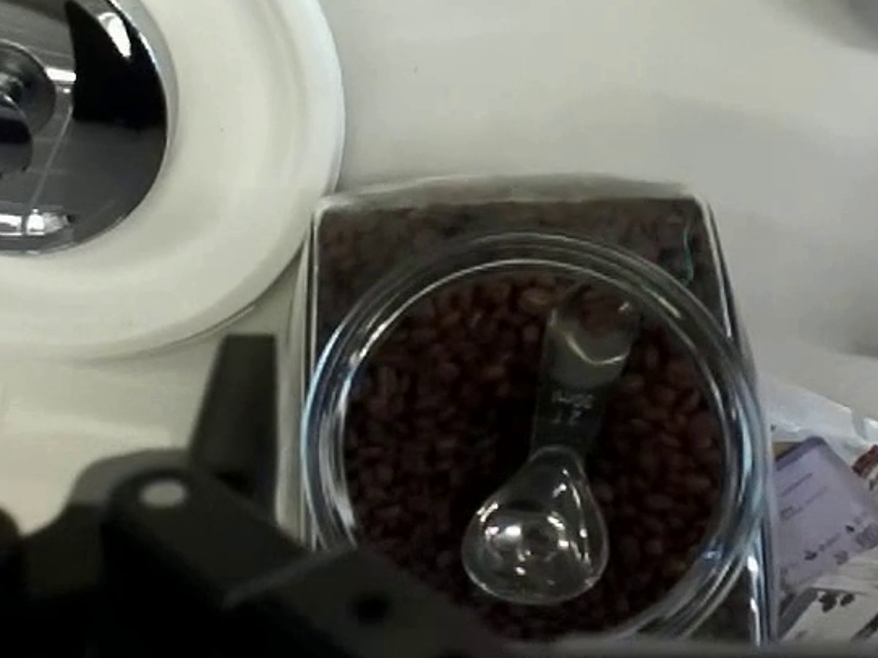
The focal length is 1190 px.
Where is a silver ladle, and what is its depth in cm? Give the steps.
Position in the image: (533, 550)
Edge pixels: (515, 601), (630, 305)
Size in pixels = sqrt((630 - 515)^2 + (601 - 305)^2) = 318 px
True size: about 9.1 cm
Distance from the camera = focal length * true size / size in pixels = 1190 * 9.1 / 318 = 34.1 cm
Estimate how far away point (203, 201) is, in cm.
45.5
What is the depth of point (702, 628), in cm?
32.8
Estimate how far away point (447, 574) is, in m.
0.355
